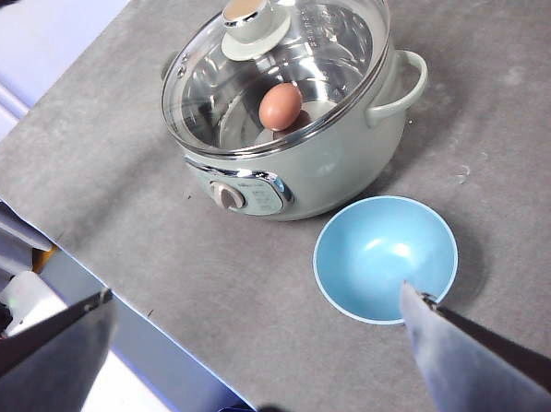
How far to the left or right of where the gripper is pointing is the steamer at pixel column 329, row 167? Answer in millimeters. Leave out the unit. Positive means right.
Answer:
61
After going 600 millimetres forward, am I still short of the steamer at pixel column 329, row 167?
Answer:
No
